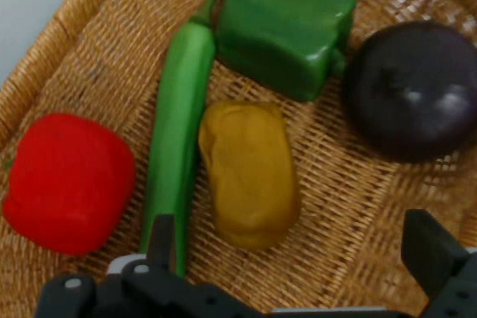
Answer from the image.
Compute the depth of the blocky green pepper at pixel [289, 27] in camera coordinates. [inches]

approx. 12.0 inches

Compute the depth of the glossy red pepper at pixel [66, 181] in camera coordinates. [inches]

approx. 10.7 inches

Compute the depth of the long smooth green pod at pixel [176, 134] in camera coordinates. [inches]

approx. 12.5 inches

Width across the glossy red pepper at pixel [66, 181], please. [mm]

approx. 64 millimeters

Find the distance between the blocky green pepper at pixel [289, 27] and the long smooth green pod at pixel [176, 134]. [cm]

approx. 9.1 centimeters

